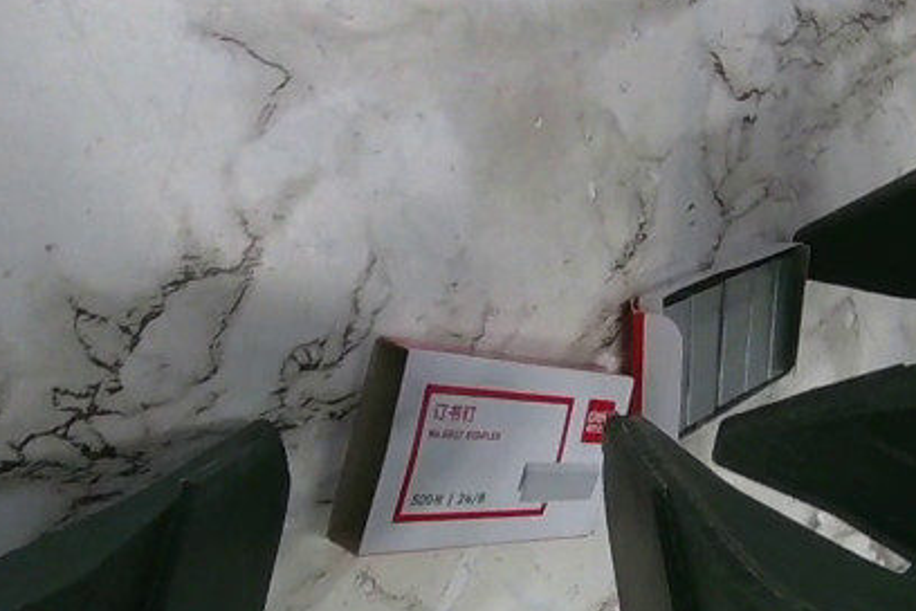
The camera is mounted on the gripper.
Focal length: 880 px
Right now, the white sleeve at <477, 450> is 1 in from the gripper tips.
